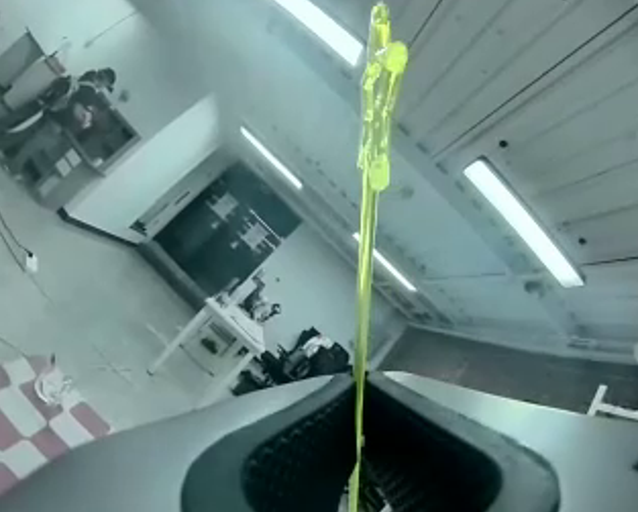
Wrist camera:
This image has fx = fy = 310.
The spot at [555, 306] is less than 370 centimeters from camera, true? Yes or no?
Yes.
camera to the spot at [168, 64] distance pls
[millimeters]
3289
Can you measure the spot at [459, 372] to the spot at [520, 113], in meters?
3.533
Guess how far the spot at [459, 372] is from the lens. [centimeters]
391.2
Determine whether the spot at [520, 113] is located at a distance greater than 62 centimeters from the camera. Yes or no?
Yes.
